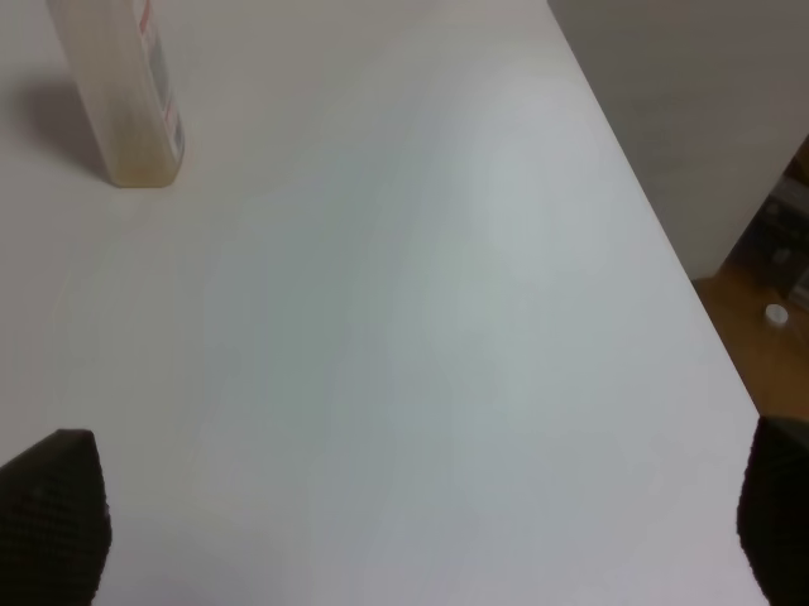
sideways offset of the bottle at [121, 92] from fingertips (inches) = 6.2 to the left
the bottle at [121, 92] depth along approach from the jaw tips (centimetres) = 34.1
